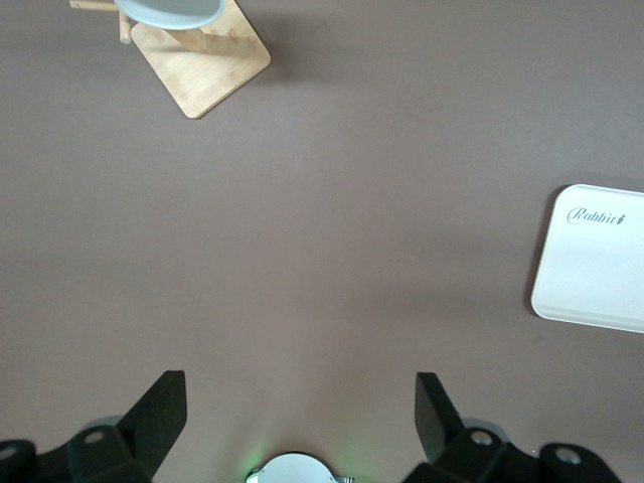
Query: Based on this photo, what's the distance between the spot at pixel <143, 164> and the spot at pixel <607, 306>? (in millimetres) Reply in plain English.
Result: From the spot at pixel <143, 164> to the spot at pixel <607, 306> it is 795 millimetres.
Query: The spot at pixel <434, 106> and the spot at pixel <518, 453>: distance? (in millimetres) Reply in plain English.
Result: From the spot at pixel <434, 106> to the spot at pixel <518, 453> it is 571 millimetres.
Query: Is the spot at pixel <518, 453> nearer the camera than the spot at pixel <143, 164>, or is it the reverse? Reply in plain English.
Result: Between the spot at pixel <518, 453> and the spot at pixel <143, 164>, the one more in the foreground is the spot at pixel <518, 453>.
